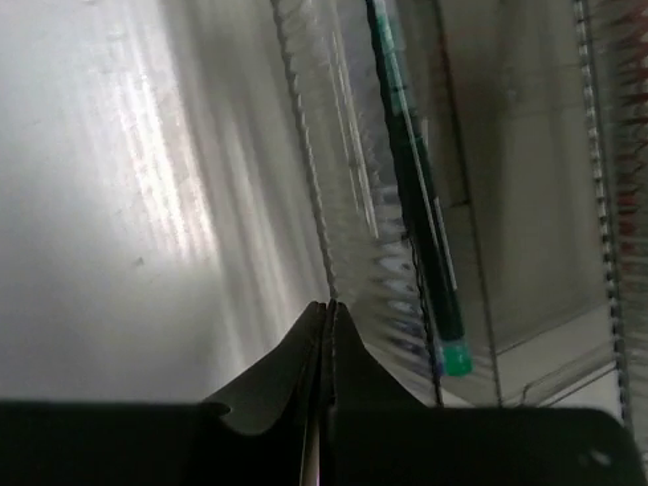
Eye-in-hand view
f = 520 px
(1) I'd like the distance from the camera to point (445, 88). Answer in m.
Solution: Point (445, 88) sits about 0.232 meters away.
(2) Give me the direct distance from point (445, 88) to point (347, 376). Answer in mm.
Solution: The distance is about 177 millimeters.
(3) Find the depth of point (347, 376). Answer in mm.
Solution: About 91 millimeters.
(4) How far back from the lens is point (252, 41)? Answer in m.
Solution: Its depth is about 0.199 meters.
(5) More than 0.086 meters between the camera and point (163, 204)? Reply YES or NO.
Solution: YES.
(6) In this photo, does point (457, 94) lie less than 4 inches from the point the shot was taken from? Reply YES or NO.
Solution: NO.
